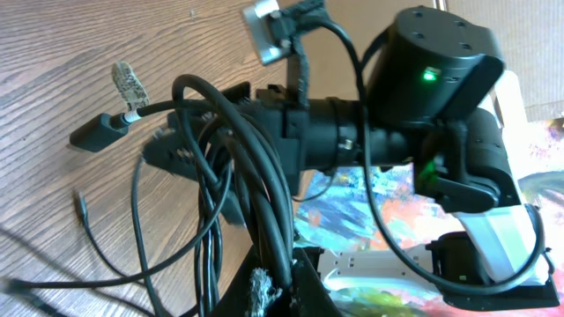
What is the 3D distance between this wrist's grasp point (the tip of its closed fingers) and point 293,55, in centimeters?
14.3

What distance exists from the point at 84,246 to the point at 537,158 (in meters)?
1.12

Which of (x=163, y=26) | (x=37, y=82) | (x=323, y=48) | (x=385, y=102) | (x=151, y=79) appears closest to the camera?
(x=385, y=102)

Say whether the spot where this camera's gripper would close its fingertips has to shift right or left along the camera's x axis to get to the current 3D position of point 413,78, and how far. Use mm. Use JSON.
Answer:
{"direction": "right", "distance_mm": 83}

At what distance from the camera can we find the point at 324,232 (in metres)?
1.34

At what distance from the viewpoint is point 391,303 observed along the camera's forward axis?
4.832 feet

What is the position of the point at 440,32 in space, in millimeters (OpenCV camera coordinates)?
(98, -79, 176)

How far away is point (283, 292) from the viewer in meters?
0.08

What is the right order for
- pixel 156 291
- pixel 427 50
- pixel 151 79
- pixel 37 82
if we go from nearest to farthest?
pixel 427 50, pixel 37 82, pixel 156 291, pixel 151 79

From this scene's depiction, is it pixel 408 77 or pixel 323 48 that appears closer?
pixel 408 77

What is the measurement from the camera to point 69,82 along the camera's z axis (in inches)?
14.34

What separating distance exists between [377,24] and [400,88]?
2.278 feet

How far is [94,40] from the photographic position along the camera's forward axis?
399mm

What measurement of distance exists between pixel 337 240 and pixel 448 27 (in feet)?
4.12

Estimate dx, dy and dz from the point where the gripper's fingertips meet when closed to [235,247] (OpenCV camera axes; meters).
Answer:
(-0.095, 0.147, 0.487)

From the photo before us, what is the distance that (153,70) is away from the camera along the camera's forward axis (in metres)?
0.48

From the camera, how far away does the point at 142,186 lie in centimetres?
43.0

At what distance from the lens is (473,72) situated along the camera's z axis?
0.17 m

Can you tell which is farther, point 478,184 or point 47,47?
point 47,47

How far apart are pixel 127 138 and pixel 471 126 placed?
16.84 inches

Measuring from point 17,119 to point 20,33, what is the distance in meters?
0.10

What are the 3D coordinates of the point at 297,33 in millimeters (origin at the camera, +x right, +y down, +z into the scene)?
(9, -81, 186)

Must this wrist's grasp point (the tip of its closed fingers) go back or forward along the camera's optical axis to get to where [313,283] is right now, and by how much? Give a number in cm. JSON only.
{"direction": "back", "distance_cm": 2.8}

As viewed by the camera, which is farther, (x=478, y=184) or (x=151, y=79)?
(x=151, y=79)

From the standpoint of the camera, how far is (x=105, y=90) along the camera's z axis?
0.40 m

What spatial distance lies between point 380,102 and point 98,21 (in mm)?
422

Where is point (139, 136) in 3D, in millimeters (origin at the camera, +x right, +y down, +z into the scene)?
(-220, -35, 439)
